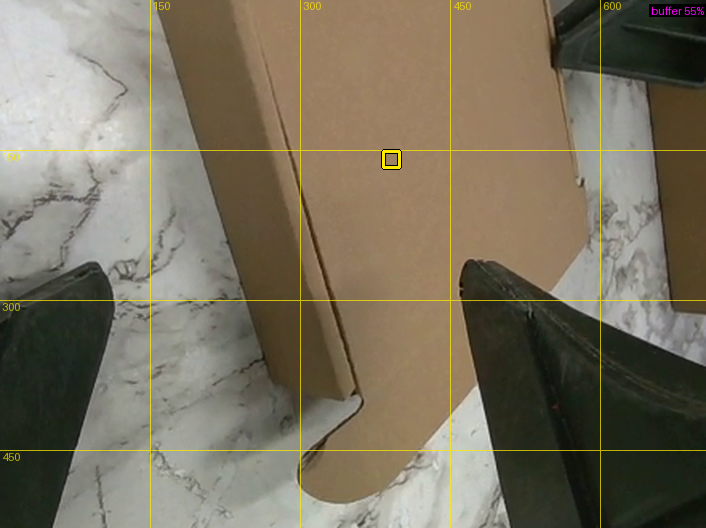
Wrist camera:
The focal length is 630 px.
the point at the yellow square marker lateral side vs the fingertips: Right.
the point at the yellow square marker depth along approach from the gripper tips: 5.3 cm.
